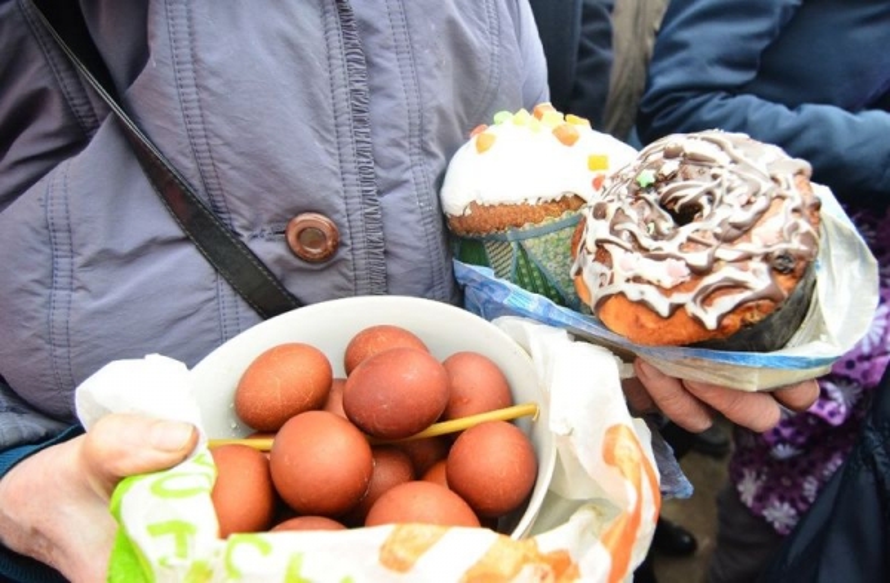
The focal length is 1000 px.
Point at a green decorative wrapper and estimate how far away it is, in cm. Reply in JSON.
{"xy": [528, 257], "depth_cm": 59.7}
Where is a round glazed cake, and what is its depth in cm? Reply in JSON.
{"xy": [702, 244], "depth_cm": 52.1}
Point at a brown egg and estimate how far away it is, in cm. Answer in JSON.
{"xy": [422, 506], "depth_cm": 49.3}
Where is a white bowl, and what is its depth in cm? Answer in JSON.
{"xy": [343, 328], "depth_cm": 59.0}
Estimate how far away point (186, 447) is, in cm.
48.2
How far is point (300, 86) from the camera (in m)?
0.56
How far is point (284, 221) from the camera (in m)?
0.57
